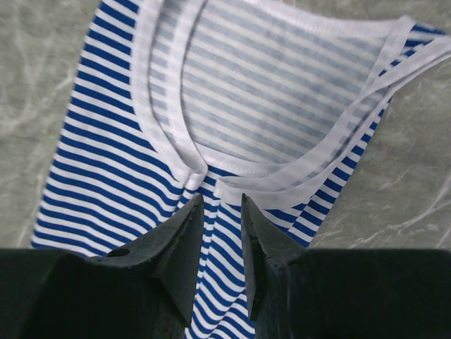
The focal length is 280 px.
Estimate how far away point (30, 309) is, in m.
0.03
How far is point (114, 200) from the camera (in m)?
0.21
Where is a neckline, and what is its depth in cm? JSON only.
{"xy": [185, 160], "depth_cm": 20.8}
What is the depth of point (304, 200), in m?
0.20
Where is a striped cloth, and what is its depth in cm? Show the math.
Pixel: (220, 100)
Endpoints: (83, 48), (336, 197)
Span in pixels = sqrt((336 - 83)^2 + (197 - 48)^2) = 294 px
Physical span ≈ 20.7 cm
Distance from the camera = focal length * physical span / span in pixels = 280 * 20.7 / 294 = 19.7 cm
